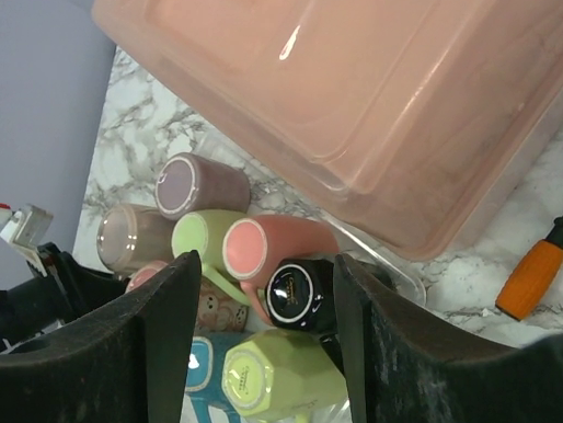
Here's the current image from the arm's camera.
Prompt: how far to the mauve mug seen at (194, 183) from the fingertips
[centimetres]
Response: That's about 35.5 cm.

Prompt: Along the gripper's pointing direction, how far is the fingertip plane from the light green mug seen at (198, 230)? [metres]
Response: About 0.187 m, forward only.

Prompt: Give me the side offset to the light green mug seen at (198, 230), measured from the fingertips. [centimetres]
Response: Probably 7.9 cm left.

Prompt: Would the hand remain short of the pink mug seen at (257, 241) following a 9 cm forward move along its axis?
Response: yes

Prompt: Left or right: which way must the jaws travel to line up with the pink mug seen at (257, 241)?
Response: Left, that's it.

